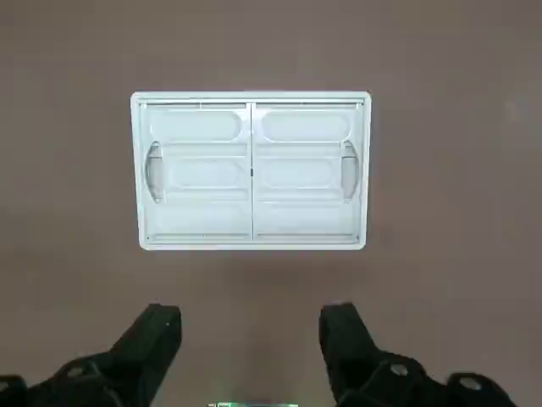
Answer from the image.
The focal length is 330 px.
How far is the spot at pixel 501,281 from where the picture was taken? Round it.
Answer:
65 cm
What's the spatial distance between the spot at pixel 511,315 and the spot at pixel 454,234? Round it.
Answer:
21 cm
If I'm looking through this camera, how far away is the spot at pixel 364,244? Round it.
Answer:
63 cm
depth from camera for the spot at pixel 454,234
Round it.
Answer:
63 cm
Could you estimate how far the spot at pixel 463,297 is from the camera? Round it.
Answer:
65 cm
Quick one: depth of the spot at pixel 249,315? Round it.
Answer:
65 cm
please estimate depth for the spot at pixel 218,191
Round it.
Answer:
60 cm
